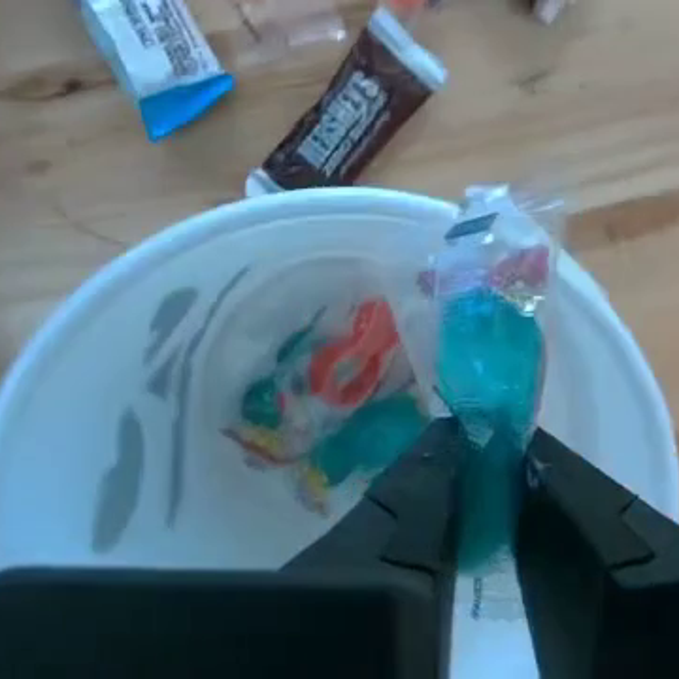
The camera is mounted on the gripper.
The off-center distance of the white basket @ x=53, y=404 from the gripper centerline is 0.094 m to the left.
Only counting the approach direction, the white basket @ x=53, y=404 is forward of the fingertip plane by 0.024 m.
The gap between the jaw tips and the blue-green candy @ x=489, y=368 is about 0.020 m.
